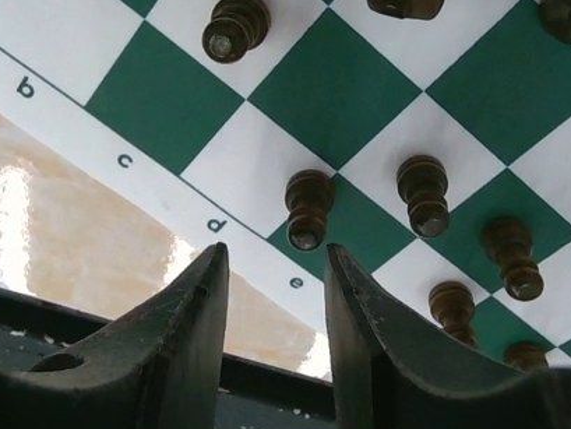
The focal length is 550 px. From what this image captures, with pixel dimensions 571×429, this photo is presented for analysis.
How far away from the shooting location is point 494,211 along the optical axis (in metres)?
0.177

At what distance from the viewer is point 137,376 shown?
0.066m

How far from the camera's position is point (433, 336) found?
0.286 feet

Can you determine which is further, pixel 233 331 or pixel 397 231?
pixel 233 331

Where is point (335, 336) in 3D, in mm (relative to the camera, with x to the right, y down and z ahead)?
(11, 25, 117)

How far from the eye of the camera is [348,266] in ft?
0.405

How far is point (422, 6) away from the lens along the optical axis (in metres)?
0.110

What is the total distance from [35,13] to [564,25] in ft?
0.476

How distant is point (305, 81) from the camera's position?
6.28 inches

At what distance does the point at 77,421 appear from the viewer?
47mm

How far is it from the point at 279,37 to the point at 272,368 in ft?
0.467

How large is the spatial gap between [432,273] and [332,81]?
7.9cm

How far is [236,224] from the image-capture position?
7.52 inches

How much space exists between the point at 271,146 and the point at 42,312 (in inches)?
5.20

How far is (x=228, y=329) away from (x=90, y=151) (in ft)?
0.291

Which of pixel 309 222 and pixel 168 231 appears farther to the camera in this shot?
pixel 168 231

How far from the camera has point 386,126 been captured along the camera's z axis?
165 mm

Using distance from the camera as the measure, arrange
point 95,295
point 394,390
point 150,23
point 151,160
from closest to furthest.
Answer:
point 394,390
point 150,23
point 151,160
point 95,295

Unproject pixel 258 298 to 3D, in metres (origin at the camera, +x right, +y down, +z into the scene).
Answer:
(-0.010, 0.032, 0.211)

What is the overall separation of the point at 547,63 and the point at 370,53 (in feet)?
0.162

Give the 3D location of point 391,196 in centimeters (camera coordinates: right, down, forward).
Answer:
(3.5, -0.6, 17.8)

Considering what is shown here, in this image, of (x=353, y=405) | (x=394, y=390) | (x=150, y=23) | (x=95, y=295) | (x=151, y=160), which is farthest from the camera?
(x=95, y=295)

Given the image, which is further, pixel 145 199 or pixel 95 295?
pixel 95 295
